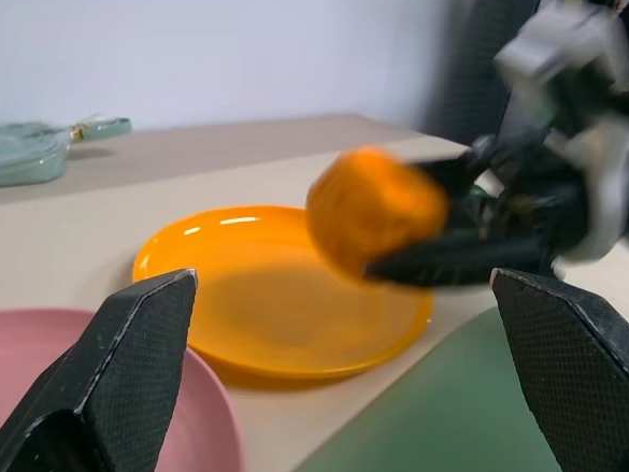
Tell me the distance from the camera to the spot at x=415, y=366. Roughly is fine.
10 inches
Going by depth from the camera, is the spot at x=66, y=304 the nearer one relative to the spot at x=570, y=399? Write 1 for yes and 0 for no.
0
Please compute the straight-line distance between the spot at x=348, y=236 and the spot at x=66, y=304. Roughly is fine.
7 inches
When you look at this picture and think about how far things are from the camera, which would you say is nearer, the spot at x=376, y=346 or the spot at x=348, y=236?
The spot at x=348, y=236
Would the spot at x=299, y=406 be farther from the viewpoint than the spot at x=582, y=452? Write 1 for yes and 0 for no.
1
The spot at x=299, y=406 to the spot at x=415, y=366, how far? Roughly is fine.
3 inches
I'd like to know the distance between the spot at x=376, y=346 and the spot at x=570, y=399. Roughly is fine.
7 inches
